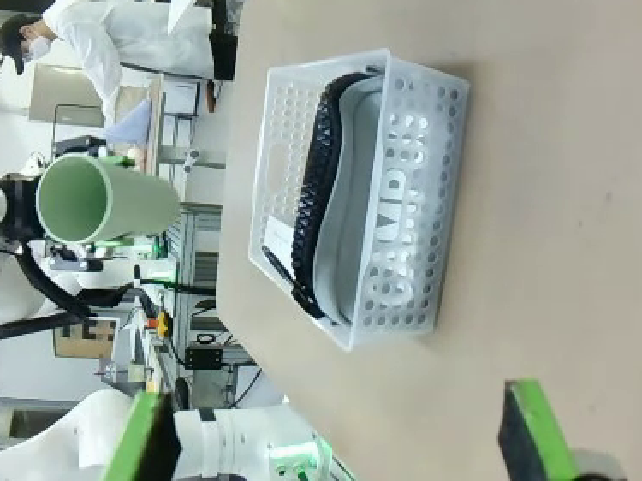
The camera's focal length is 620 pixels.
Input: If I drew a straight line from the surface at x=617, y=71 to the basket at x=401, y=207, how long would it be? (in m)
Output: 0.181 m
Input: Estimate how far the surface at x=492, y=237 lies from the surface at x=488, y=249 in the physical scene. (in m)
Output: 0.009 m
Input: what depth is the basket at x=401, y=207 at
(in m)
Output: 0.435 m
Input: The surface at x=492, y=237 is how far from the camera? (in m)
Output: 0.409 m
